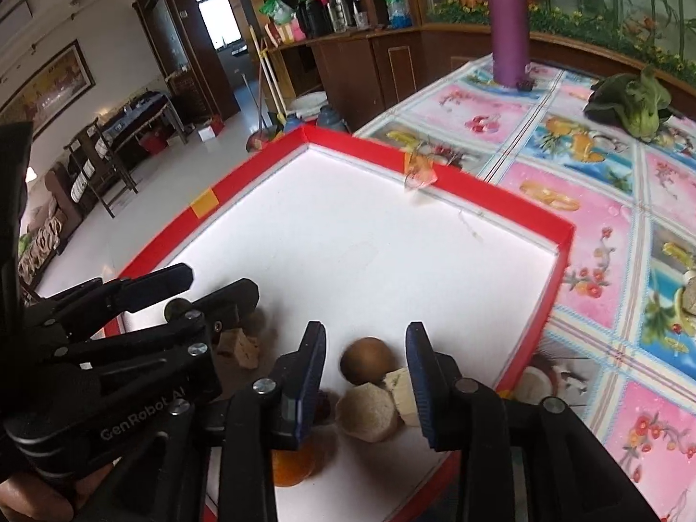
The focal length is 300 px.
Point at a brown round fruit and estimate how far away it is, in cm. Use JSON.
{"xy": [367, 360], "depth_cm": 12.5}
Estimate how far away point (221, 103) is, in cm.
285.3
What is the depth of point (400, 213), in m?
0.210
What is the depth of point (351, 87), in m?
1.377
